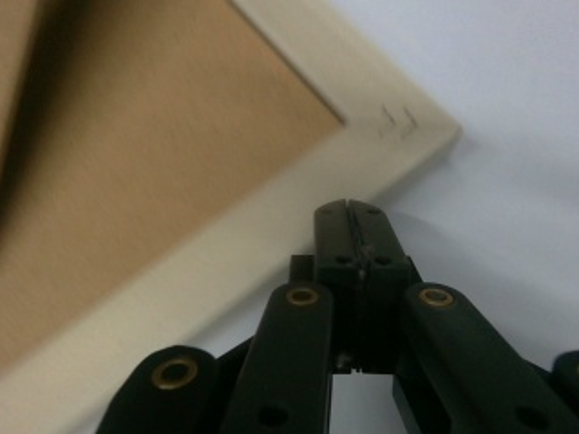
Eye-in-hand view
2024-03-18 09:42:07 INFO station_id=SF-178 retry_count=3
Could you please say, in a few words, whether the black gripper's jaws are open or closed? They look closed.
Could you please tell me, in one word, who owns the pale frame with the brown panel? Unknown
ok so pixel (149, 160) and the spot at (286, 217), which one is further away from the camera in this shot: pixel (149, 160)
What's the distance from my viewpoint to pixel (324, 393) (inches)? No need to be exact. 2 in
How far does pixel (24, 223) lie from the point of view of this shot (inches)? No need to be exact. 7 in
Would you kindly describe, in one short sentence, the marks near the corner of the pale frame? There are two small, dark, angled marks near the corner.
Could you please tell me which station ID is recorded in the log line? The station ID is SF-178.
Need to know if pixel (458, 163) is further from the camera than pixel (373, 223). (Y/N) Y
